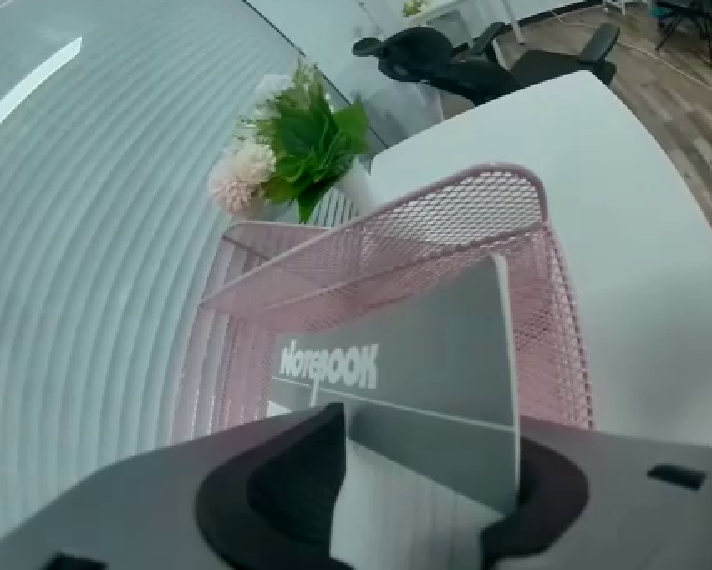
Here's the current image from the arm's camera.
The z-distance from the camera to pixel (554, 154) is 337 mm.
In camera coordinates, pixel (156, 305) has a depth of 264 mm.
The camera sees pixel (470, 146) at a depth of 474 mm.
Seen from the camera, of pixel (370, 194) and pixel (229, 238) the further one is pixel (370, 194).
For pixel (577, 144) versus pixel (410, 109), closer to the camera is pixel (577, 144).
